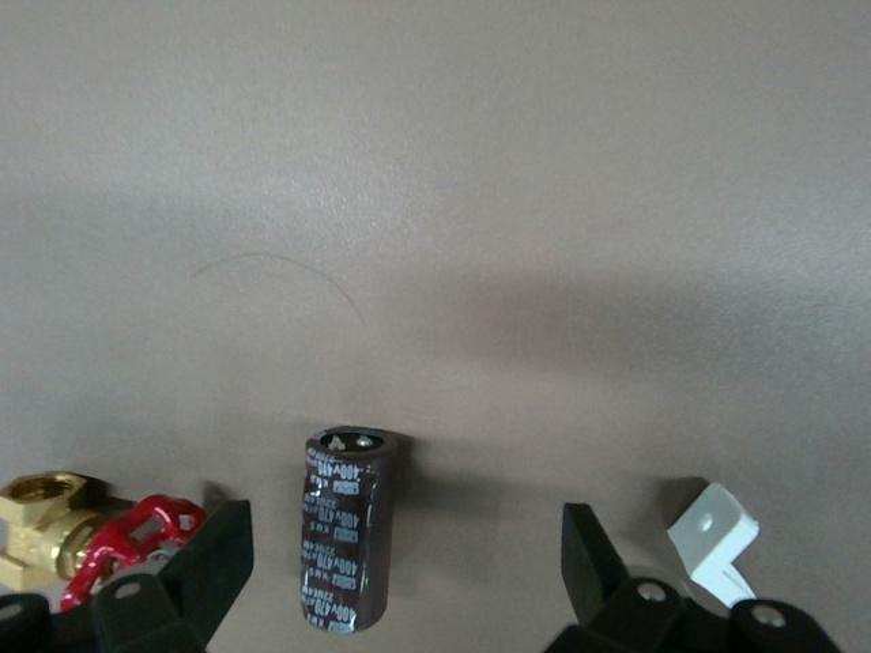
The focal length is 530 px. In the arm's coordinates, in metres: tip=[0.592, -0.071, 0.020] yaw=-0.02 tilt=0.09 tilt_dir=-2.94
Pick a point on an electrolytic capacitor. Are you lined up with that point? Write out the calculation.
Electrolytic capacitor: at (342, 529)
Spot straight below the gripper: (417, 495)
Error right in the image ≈ -0.020 m
Error up in the image ≈ 0.000 m
Image right, in the arm's axes = (cos(yaw), sin(yaw)) = (cos(-0.02), sin(-0.02)) = (1.000, -0.020)
Image up, in the arm's axes = (-sin(yaw), cos(yaw)) = (0.020, 1.000)
Move = error right × image right + error up × image up = -0.020 × (1.000, -0.020) + 0.000 × (0.020, 1.000) = (-0.020, 0.000) m
Goal = tip + move = (0.592, -0.071) + (-0.020, 0.000) = (0.572, -0.071) m
Length of the move = √((-0.020)² + 0.000²) = 0.02000 m
Lined up (within 0.02 m)? 0.02000 ≥ 0.02, so no
